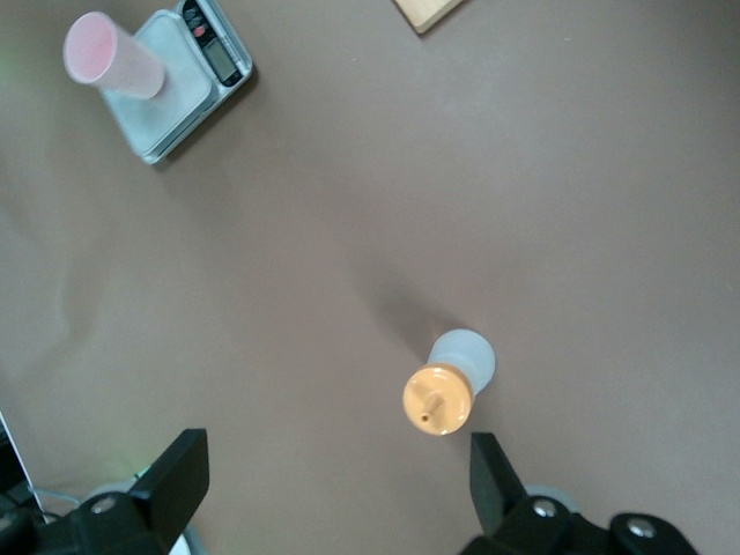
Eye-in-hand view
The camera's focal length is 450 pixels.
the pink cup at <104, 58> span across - 72 millimeters
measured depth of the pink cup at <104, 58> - 497 millimeters
